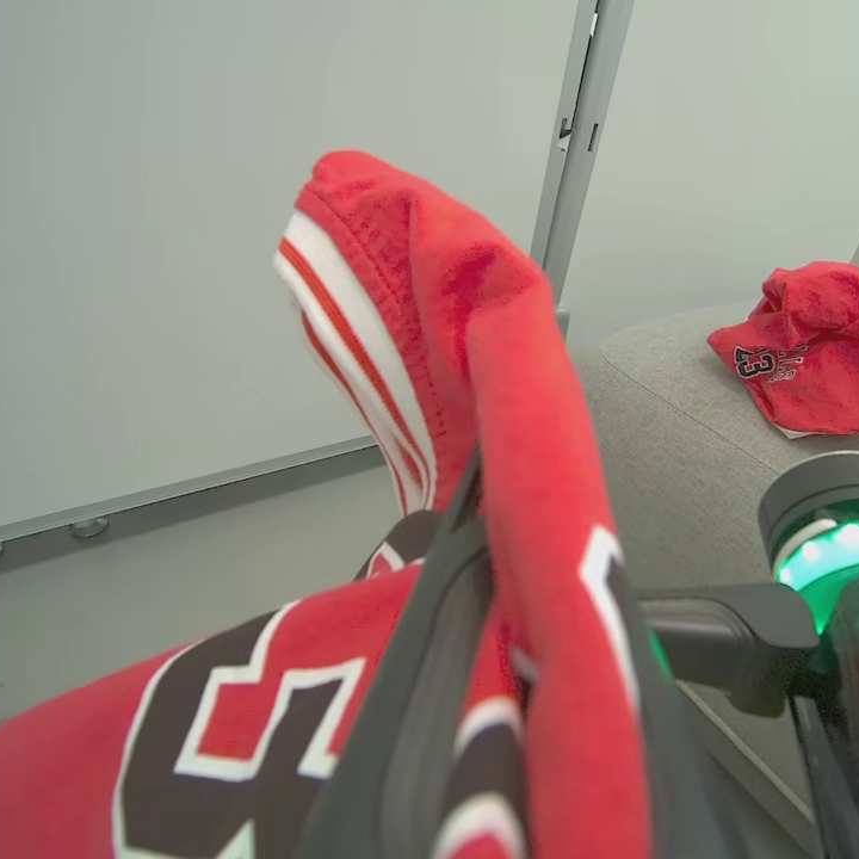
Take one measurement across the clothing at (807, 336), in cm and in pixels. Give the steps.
Real size ≈ 12.9 cm
Edges: (806, 265), (810, 432)
Size in pixels = √((810 - 806)² + (432 - 265)²) = 167 px
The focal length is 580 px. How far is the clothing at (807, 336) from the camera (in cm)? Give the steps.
Distance = focal length · real size / size in pixels = 580 · 12.9 / 167 = 44.8 cm
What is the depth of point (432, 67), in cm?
58.5
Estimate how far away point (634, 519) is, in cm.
51.9
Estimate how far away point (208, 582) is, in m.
0.65
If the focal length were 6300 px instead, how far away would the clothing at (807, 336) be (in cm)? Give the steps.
Distance = focal length · real size / size in pixels = 6300 · 12.9 / 167 = 486.6 cm
